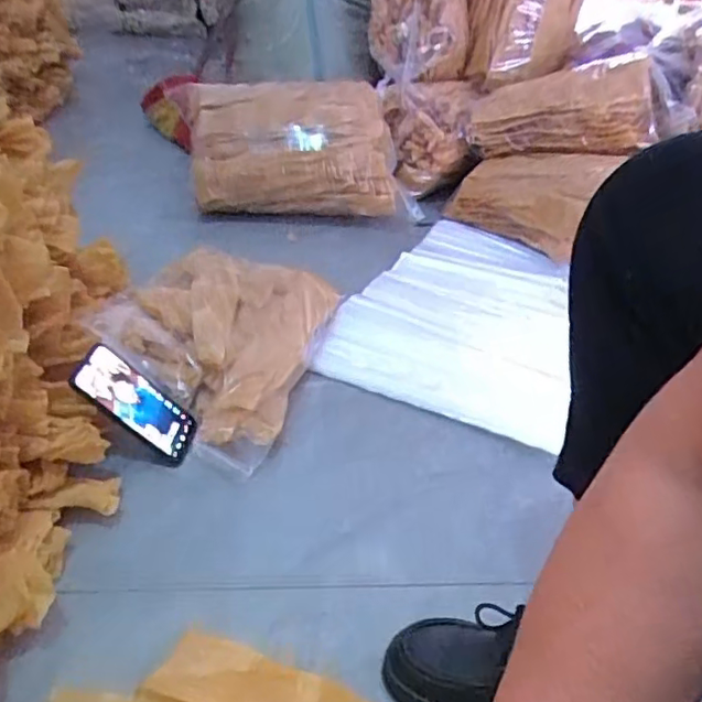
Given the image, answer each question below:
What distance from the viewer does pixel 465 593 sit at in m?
0.672

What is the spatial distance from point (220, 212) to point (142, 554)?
0.850m

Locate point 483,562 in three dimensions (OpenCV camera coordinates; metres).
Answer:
(0.145, 0.232, 0.707)

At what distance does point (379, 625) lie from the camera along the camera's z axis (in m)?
0.646

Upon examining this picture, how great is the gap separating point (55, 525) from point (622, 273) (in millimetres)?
594

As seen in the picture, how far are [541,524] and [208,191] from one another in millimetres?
930

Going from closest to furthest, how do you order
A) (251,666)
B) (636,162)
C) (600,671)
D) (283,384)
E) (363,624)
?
(600,671) < (636,162) < (251,666) < (363,624) < (283,384)

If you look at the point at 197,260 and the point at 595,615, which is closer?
the point at 595,615

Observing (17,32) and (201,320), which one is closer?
(201,320)

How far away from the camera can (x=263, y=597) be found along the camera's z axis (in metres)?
0.658

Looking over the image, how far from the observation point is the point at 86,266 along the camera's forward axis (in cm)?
93.9

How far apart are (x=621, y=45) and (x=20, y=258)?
134.6 cm

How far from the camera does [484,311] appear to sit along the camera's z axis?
3.603ft

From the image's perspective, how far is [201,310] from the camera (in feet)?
2.991

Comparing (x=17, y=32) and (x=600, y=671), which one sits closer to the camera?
(x=600, y=671)

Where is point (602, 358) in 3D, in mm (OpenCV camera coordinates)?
(204, 6, 522)

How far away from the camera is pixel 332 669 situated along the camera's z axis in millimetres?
620

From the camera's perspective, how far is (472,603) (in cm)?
66.2

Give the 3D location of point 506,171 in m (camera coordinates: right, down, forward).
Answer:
(0.330, -0.382, 1.370)

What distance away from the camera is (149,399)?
0.785 metres

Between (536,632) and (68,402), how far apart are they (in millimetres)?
588

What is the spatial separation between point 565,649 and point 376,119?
4.064 feet

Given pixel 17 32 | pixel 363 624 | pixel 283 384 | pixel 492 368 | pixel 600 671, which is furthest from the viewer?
pixel 17 32
